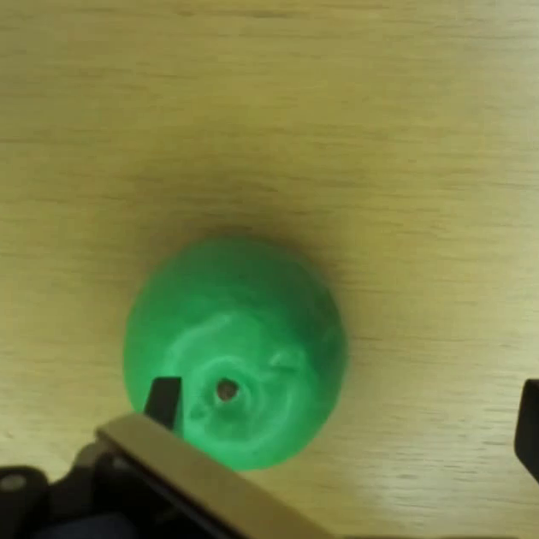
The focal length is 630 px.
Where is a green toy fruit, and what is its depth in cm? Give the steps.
Position in the image: (233, 328)
Endpoints: (143, 289), (333, 405)
Apparent size = sqrt((333 - 143)^2 + (405 - 289)^2) = 223 px
True size: about 7.1 cm
Distance = focal length * true size / apparent size = 630 * 7.1 / 223 = 20.1 cm
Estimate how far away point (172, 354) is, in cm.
18.8
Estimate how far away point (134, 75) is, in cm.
22.8
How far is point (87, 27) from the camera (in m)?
0.224
